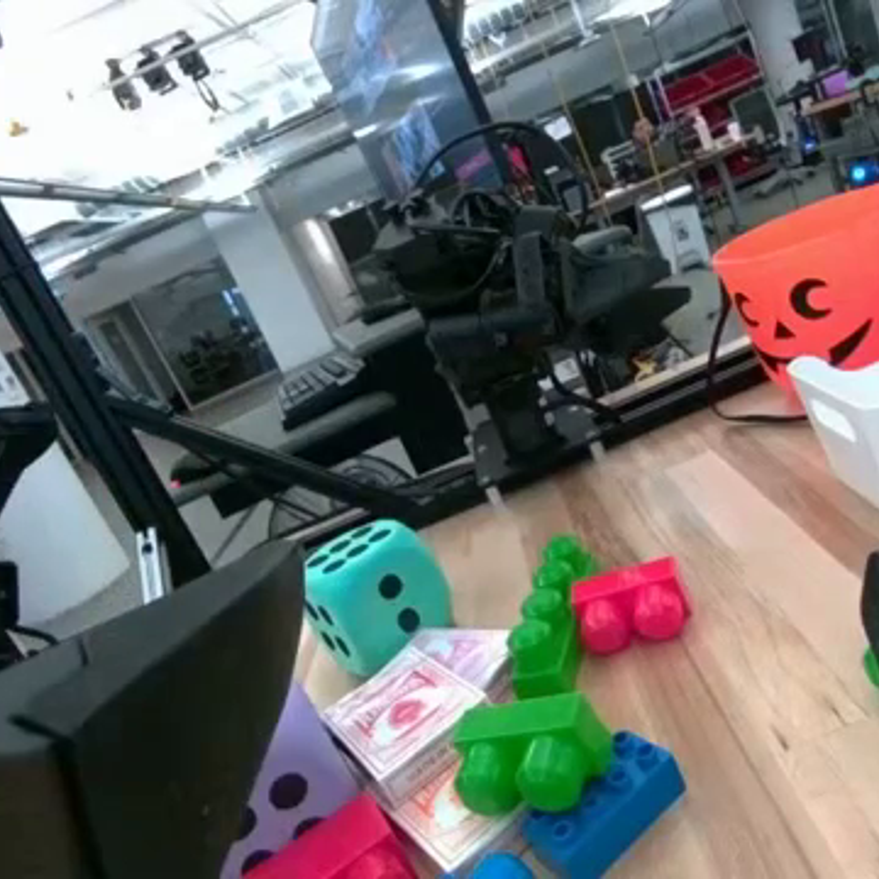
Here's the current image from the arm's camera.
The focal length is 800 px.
Suppose the robot picks up the blue brick at (579,841), then the teal die at (374,575). Which way does its hand move between the picks, right or left?
left
If the arm slides the teal die at (374,575) to the left in the image, does that move it toward or away from the blue brick at (579,841)?
away from
Does the teal die at (374,575) fail to be nearer the lens than the blue brick at (579,841)?
yes
